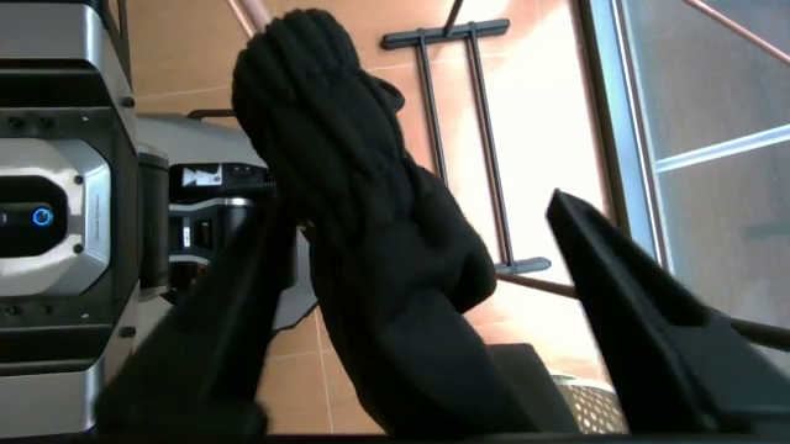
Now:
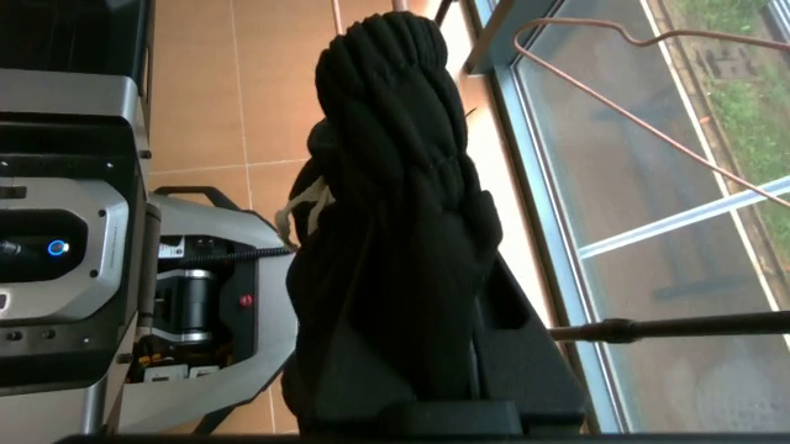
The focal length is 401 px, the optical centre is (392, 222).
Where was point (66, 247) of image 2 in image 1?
[50, 216]
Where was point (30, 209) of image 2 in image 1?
[7, 175]
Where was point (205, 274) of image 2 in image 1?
[245, 202]
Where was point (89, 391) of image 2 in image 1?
[87, 373]
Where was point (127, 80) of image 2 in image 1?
[87, 10]
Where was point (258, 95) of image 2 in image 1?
out of view
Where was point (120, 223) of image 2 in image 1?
[102, 190]
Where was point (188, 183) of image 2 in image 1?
[226, 101]
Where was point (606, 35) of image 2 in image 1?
out of view
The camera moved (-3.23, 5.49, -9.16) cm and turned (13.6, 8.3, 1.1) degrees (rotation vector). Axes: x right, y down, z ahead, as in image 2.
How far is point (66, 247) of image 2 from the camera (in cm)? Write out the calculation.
Same point in image 1: (50, 216)
Lens distortion: small
With the camera's turn undone = (50, 216) rotated by (-13.6, -8.3, -1.1) degrees = (-78, 328)
Disparity in x = -78 − 66 = -144 px
Pixels from centre = -78 − 392 = -470 px
Depth = (focal length × move right − pixels from centre × move ahead) ÷ disparity = (401 × (-3.23) − (-470) × (-9.16)) ÷ (-144) = (-1295.23 − 4305.2) ÷ (-144) = -5600.43 ÷ (-144) = 38.9 cm
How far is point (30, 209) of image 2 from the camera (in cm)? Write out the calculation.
Same point in image 1: (7, 175)
Lens distortion: small
With the camera's turn undone = (7, 175) rotated by (-13.6, -8.3, -1.1) degrees = (-125, 280)
Disparity in x = -125 − 30 = -155 px
Pixels from centre = -125 − 392 = -517 px
Depth = (focal length × move right − pixels from centre × move ahead) ÷ disparity = (401 × (-3.23) − (-517) × (-9.16)) ÷ (-155) = (-1295.23 − 4735.72) ÷ (-155) = -6030.95 ÷ (-155) = 38.9 cm
